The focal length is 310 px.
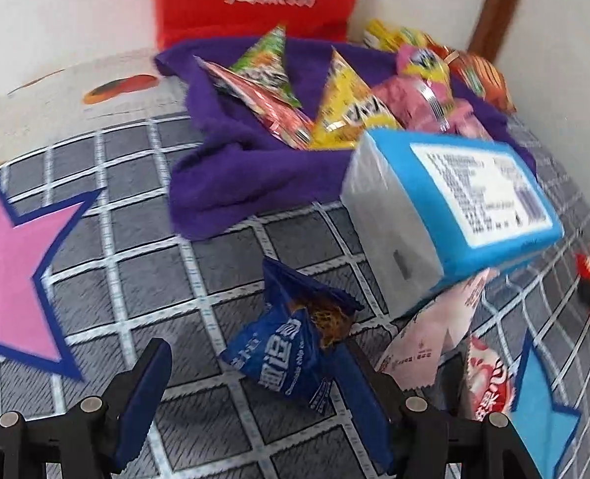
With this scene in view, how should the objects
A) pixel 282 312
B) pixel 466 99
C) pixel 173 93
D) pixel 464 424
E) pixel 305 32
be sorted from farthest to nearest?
pixel 466 99 > pixel 305 32 > pixel 173 93 > pixel 282 312 > pixel 464 424

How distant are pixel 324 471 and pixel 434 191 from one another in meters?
0.138

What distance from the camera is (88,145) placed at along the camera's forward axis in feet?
0.607

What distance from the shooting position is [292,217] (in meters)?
0.182

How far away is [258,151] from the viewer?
0.156 meters

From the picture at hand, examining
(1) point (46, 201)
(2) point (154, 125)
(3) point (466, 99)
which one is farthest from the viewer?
(3) point (466, 99)

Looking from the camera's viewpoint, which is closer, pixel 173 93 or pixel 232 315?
pixel 232 315

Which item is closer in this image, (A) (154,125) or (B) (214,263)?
(B) (214,263)

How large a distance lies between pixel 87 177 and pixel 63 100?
156 millimetres

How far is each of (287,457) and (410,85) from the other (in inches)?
10.56

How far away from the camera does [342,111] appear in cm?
18.5

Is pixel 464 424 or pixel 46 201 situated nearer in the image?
pixel 464 424

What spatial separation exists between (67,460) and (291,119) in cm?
22.1

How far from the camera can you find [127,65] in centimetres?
28.2

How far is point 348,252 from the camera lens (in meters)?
0.175

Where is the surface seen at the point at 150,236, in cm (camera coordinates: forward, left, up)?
(15.6, 8.0, 0.3)

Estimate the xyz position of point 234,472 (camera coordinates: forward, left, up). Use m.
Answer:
(0.099, 0.022, -0.098)

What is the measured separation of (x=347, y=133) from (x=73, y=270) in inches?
7.23

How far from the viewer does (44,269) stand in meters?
0.130

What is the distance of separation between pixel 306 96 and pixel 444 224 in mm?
197

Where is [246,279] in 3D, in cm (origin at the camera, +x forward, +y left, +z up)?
(15.3, 2.5, -2.0)

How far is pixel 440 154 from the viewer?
0.504 feet

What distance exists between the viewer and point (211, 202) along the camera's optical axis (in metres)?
0.153
